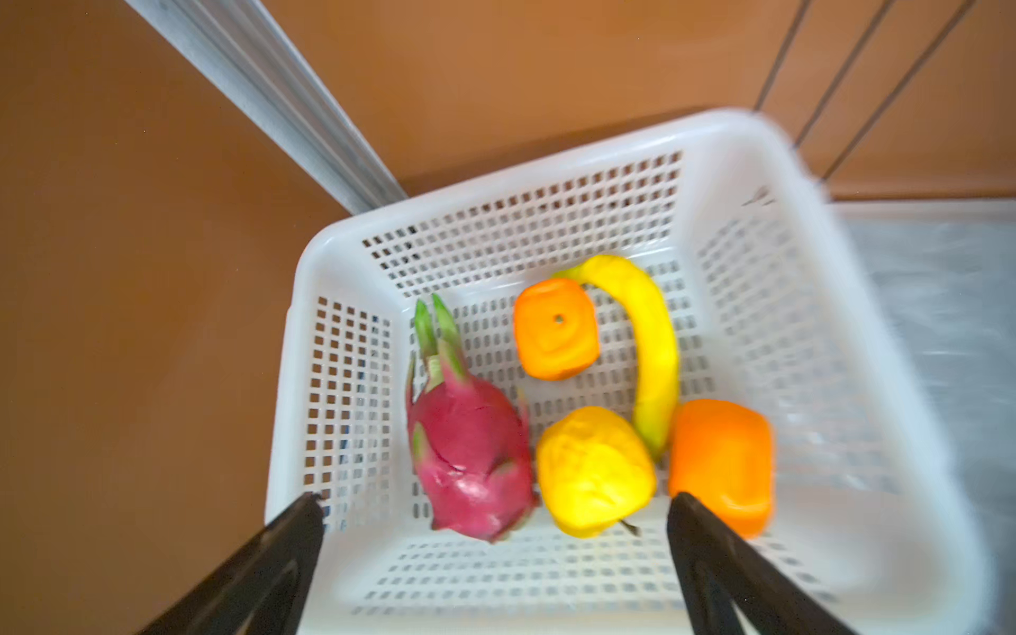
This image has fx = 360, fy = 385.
<question>If a finger tracing straight across the picture must touch the orange at (721,442) before the pink-red dragon fruit at (467,428), does it start from the right or left?
a) left b) right</question>
<answer>b</answer>
<question>If the robot visits the orange at (721,442) first and then the pink-red dragon fruit at (467,428), which way does it travel between them, right or left?
a) left b) right</question>
<answer>a</answer>
<question>To tow the white perforated basket at (696,197) closer to the centre of the photo, which side of it should the rope be tied to, right or left?
a) right b) left</question>
<answer>b</answer>
